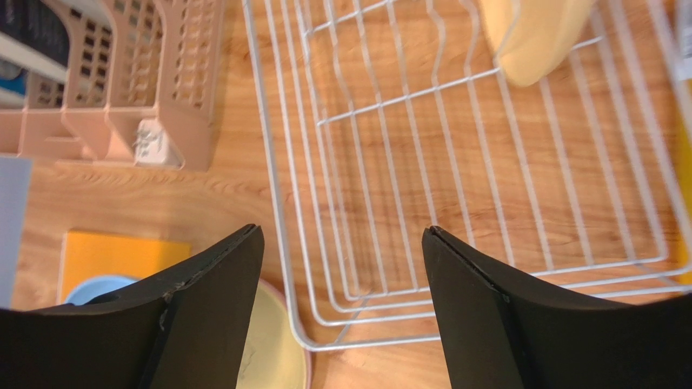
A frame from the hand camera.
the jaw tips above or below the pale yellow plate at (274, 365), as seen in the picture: above
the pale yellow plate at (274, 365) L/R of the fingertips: left
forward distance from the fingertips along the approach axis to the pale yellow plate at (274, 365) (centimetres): 1.9
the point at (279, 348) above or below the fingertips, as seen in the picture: below
